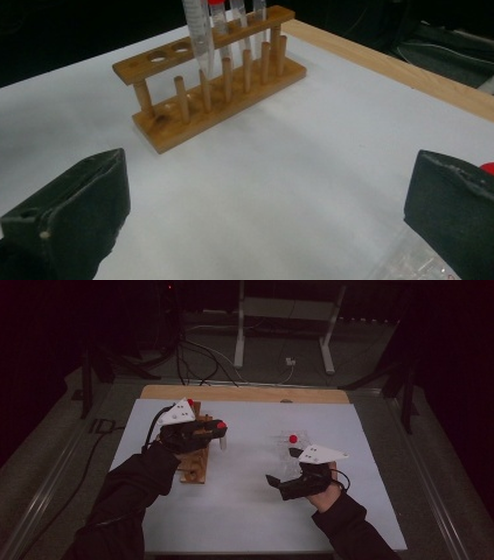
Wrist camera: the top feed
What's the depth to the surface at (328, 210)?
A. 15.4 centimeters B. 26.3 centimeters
B. 26.3 centimeters
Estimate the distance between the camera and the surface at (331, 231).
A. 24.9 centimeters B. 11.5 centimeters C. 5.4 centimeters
A. 24.9 centimeters
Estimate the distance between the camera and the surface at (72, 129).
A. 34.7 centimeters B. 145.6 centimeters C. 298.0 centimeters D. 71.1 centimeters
A. 34.7 centimeters
